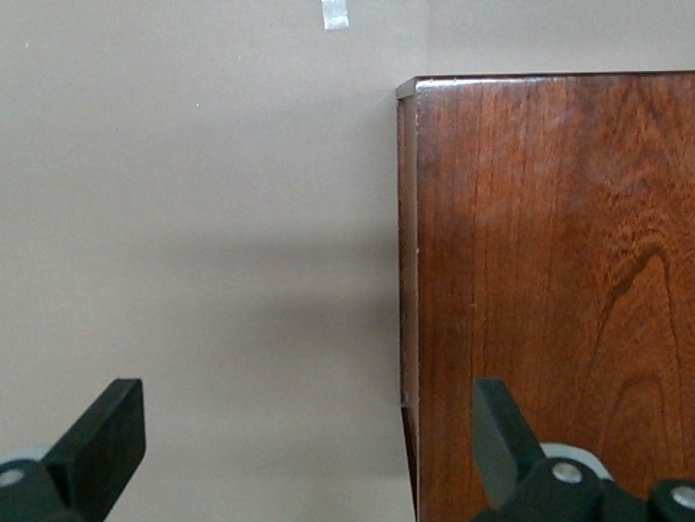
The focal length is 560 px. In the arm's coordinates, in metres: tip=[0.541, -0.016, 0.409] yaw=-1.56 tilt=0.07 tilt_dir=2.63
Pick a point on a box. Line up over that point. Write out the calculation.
Box: at (601, 290)
Spot straight below the gripper: (348, 182)
Offset right in the picture ≈ 0.173 m
Offset up in the picture ≈ -0.044 m
Picture right, in the arm's axes = (cos(yaw), sin(yaw)) = (cos(-1.56), sin(-1.56)) = (0.011, -1.000)
Picture up, in the arm's axes = (-sin(yaw), cos(yaw)) = (1.000, 0.011)
Move = offset right * picture right + offset up * picture up = 0.173 * (0.011, -1.000) + (-0.044) * (1.000, 0.011) = (-0.042, -0.173) m
New position = tip + move = (0.541, -0.016) + (-0.042, -0.173) = (0.499, -0.189) m
Length of the move = sqrt((-0.042)^2 + (-0.173)^2) = 0.178 m
Already lined up (within 0.02 m)? 0.178 >= 0.02, so no
